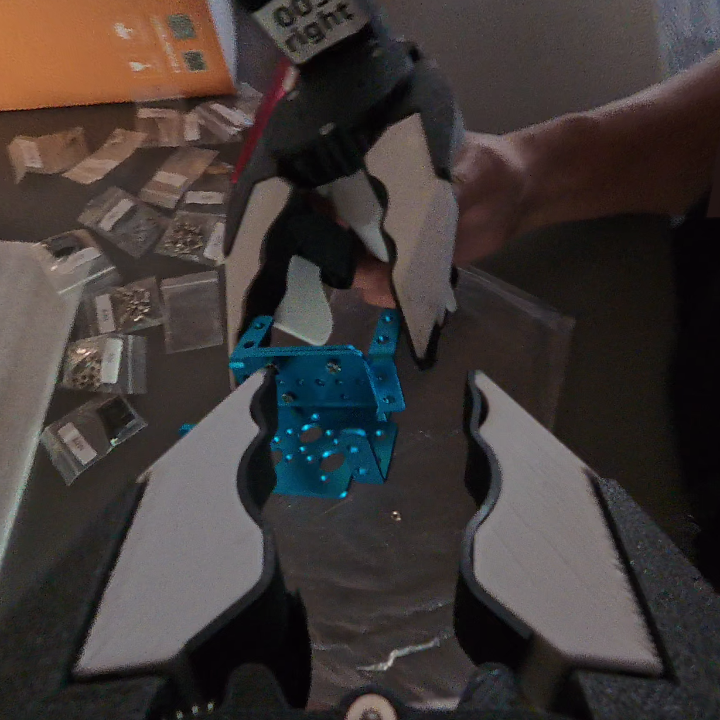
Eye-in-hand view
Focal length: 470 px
The real-world distance between point column 682, row 214 and point column 376, row 662 is approximately 15 inches.
Measured from the camera, the farther of point column 536, row 623 and point column 376, row 662 is point column 376, row 662.
Seen from the camera, point column 682, row 214 lies at a depth of 14 inches.
